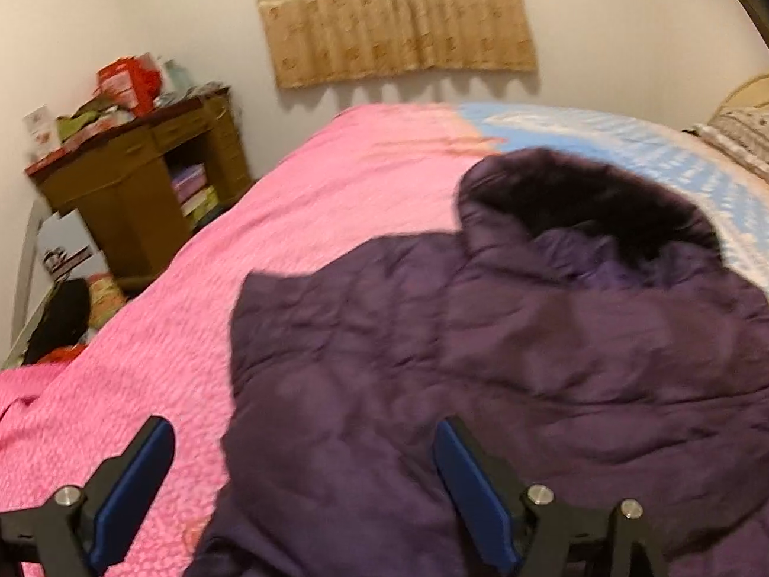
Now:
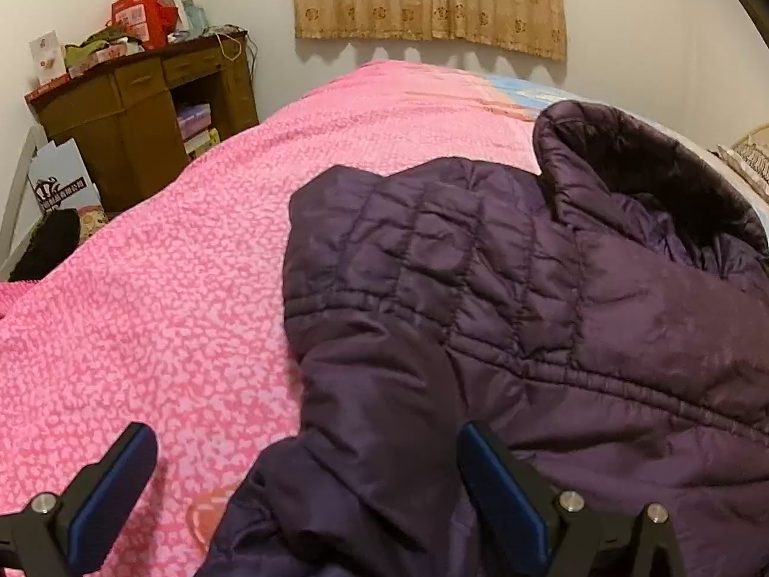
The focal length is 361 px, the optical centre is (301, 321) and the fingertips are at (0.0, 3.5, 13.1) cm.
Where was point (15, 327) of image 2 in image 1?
[51, 409]
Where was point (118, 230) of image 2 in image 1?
[124, 326]
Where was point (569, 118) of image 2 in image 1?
[489, 177]
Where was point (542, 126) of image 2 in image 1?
[462, 192]
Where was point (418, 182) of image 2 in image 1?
[344, 271]
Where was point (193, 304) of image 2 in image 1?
[183, 387]
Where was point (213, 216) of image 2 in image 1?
[195, 311]
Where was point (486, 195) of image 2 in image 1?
[408, 271]
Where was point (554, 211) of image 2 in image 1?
[469, 274]
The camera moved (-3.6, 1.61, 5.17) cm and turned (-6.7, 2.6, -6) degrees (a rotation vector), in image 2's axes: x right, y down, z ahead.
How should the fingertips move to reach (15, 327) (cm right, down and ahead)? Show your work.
In image 1: (51, 409)
Lens distortion: too large to triangulate
Depth ≈ 15.8 cm
Right of the camera ≈ -16.3 cm
Down from the camera ≈ 0.3 cm
From the fingertips = (right, down, depth) - fingertips = (-16.3, 0.3, 15.8) - (0.0, 3.5, 13.1) = (-16.3, -3.2, 2.7) cm
Would closing now pinch that exact spot? no
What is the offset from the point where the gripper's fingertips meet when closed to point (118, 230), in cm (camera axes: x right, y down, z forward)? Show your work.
In image 1: (124, 326)
Lens distortion: too large to triangulate
Depth ≈ 20.7 cm
Right of the camera ≈ -11.8 cm
Down from the camera ≈ -5.9 cm
From the fingertips = (right, down, depth) - fingertips = (-11.8, -5.9, 20.7) - (0.0, 3.5, 13.1) = (-11.8, -9.4, 7.6) cm
Would closing now pinch that exact spot? no
